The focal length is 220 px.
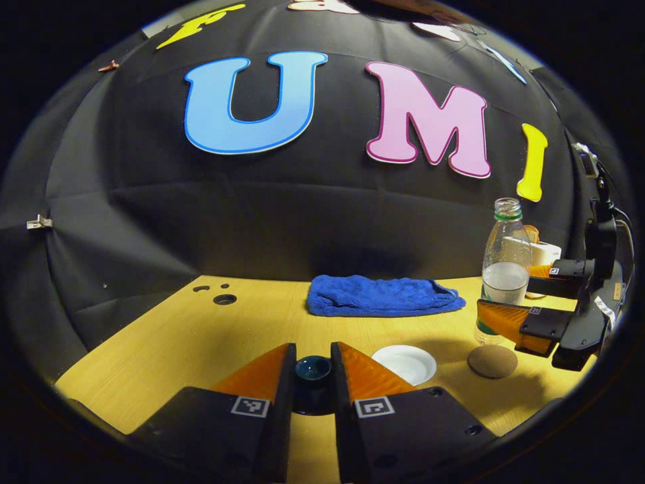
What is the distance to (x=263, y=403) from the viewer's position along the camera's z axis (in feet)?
0.20

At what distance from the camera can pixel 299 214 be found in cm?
47.1

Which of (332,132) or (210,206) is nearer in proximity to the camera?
(332,132)

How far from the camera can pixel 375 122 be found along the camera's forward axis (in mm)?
387

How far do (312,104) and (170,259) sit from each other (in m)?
0.59

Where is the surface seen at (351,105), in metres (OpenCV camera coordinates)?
(0.066, -0.329, 0.370)

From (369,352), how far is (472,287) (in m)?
0.41

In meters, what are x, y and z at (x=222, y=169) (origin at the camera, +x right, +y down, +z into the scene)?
(-0.212, -0.178, 0.402)

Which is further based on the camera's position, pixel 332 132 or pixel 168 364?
pixel 332 132

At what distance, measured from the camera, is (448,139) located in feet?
1.28

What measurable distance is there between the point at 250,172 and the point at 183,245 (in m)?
0.29

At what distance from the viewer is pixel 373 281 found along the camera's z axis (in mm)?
539

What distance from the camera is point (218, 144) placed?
14.37 inches

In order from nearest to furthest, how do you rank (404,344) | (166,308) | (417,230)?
(404,344), (166,308), (417,230)

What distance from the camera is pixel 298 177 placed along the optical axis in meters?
0.43

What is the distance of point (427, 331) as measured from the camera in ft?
1.07

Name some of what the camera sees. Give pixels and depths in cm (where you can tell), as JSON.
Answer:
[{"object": "folded blue towel", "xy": [381, 296], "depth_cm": 45.6}, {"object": "dark teal lid", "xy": [312, 370], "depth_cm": 11.3}, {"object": "wooden table", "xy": [201, 343], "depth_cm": 27.2}, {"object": "bottle", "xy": [504, 268]}, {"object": "coaster", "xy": [492, 361]}, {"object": "white teacup", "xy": [404, 364], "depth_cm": 21.4}]

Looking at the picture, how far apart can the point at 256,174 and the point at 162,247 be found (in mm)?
357
